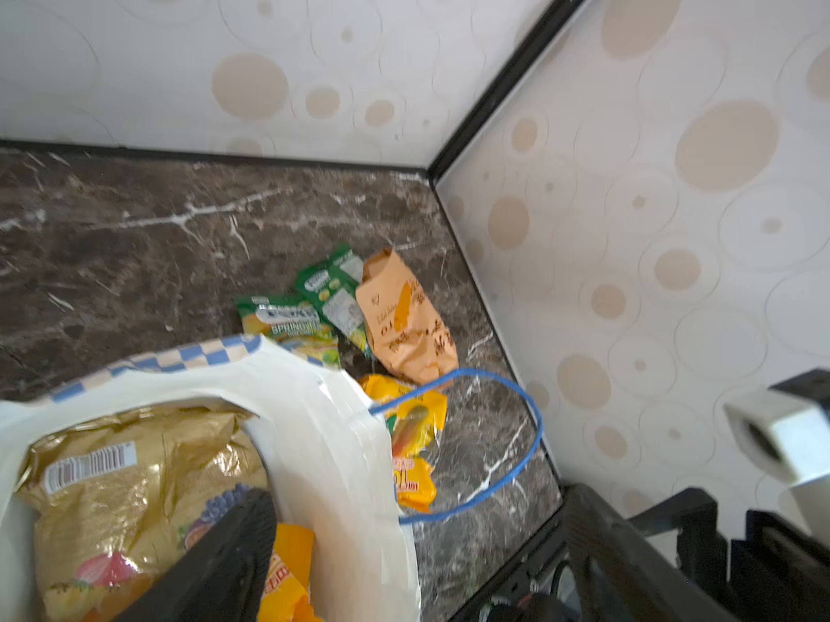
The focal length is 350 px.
Relative to the hand, does the golden bag seen at (140,484) fall on the left or right?
(A) left (B) right
(A) left

if the hand moves 40 cm straight ahead, does it still fall short of the golden bag seen at (140,484)
(A) No (B) Yes
(A) No

